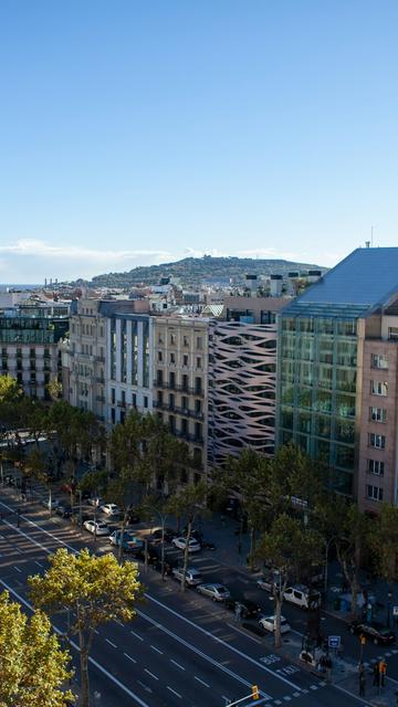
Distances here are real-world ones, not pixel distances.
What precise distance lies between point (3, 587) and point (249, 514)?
86.9 ft

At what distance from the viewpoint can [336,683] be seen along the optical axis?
55906mm

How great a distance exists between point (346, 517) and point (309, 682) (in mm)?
17704

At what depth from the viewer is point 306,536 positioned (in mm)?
63031

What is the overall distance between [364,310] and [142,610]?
39.3m

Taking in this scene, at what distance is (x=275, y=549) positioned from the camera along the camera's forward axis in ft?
202

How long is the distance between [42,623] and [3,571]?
44.2m

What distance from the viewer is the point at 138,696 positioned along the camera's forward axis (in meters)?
53.8

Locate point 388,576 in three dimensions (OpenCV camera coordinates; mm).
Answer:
(16073, 18885, 60969)

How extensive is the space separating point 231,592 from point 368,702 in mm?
22261

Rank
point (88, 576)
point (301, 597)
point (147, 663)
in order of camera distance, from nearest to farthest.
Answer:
point (88, 576) < point (147, 663) < point (301, 597)

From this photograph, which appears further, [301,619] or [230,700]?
[301,619]

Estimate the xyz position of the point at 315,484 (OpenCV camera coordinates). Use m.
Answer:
(11.91, 13.38, 73.44)

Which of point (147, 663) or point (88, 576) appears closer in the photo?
point (88, 576)

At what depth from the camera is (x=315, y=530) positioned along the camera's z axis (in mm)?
65938

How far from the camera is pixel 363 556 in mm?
70938

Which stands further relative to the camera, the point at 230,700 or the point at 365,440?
the point at 365,440

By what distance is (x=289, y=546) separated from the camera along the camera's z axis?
61938 mm

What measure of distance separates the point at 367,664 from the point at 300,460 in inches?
839

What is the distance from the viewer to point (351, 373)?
7994cm

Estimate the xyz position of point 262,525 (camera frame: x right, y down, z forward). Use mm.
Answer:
(6463, 17479, 73125)

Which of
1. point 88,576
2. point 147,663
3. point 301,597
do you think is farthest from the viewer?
point 301,597

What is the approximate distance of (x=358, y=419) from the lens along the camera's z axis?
79125 mm
